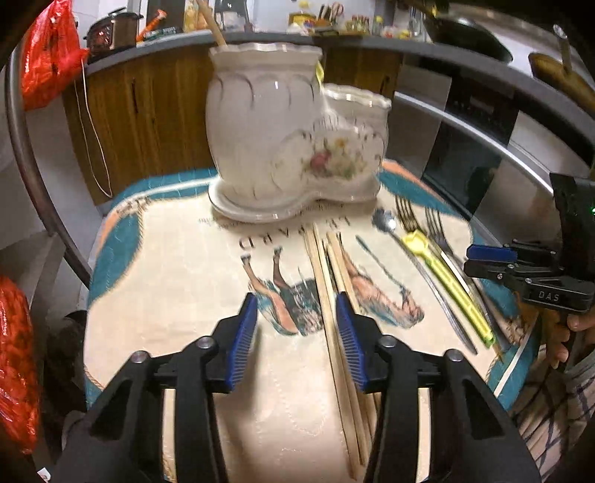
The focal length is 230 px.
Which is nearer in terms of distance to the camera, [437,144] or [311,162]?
[311,162]

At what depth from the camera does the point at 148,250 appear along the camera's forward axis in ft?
0.570

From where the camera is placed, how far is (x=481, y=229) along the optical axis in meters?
0.415

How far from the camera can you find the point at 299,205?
202 millimetres

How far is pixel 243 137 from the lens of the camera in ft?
0.466

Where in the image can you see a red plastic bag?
[48, 55]

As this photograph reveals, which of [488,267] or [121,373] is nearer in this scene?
[121,373]

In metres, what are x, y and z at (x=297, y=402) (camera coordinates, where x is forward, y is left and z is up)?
(0.108, -0.002, -0.091)

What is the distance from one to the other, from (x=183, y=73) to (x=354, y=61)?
68.4 centimetres

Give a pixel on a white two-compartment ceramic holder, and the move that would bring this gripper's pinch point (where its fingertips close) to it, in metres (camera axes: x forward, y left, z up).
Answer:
[290, 137], offset (0.016, 0.003, 0.108)

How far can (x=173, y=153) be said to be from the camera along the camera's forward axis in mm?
901

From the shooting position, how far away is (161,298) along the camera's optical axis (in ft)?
0.476

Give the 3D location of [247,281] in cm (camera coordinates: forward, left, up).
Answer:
(16.8, 3.5, -2.8)

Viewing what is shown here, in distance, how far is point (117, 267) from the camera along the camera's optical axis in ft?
0.513

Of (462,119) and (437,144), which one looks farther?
(437,144)

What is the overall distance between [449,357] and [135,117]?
113.7cm

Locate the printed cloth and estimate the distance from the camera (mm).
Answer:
(178, 290), 153 mm

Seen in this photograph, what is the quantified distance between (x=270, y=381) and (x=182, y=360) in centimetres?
6.8

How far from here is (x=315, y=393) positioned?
11.2cm

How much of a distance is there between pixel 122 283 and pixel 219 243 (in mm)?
94
